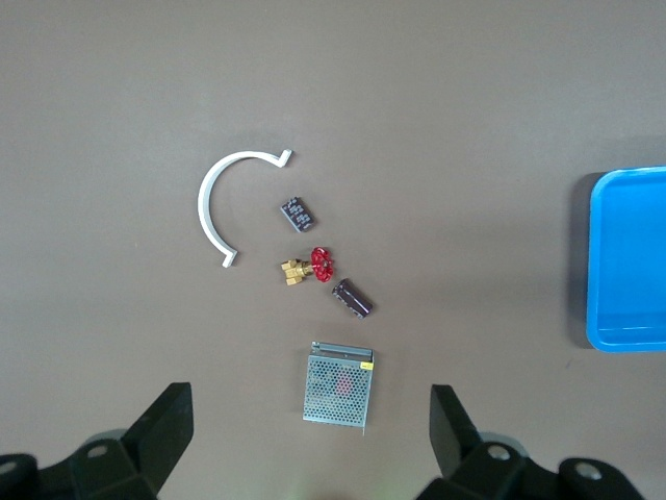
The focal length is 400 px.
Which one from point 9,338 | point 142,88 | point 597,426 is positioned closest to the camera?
point 142,88

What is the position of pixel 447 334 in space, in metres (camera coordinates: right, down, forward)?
(0.175, 0.126, 0.631)

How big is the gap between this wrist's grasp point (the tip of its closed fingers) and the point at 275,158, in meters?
0.468

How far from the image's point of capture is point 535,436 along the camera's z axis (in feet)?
2.128

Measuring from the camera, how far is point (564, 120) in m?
0.565

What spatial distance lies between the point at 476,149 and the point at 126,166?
1.733ft

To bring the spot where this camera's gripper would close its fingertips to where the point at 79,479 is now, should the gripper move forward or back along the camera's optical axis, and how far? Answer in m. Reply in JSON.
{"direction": "back", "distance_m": 0.070}

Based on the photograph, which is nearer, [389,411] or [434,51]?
[434,51]

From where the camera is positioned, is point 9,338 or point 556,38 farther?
point 9,338

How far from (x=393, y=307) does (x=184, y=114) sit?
43.2 cm

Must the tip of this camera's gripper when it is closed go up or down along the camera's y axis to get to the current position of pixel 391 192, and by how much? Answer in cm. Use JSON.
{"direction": "up", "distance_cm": 15.4}

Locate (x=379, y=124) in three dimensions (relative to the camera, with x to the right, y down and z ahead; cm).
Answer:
(6.2, -18.8, 58.4)

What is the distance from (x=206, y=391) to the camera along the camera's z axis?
677 mm

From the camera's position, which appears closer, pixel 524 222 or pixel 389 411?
pixel 524 222

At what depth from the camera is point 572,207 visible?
585 millimetres

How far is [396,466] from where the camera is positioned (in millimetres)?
675

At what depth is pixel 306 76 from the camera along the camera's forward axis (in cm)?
57.9

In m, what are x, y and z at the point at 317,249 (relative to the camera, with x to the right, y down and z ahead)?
(-0.027, -0.007, 0.590)

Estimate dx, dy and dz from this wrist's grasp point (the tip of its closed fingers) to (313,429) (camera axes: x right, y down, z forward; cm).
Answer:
(-2.8, 23.2, 51.1)

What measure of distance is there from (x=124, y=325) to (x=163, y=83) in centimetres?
39.0

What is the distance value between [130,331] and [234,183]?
0.307 m

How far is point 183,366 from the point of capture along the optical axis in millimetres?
672

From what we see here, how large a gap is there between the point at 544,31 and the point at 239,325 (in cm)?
61.9

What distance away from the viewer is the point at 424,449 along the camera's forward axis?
0.667 metres

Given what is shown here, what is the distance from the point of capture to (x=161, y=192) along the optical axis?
0.624m

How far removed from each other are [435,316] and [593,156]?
1.058 ft

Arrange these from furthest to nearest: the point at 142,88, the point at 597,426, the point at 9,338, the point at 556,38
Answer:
the point at 9,338 → the point at 597,426 → the point at 142,88 → the point at 556,38
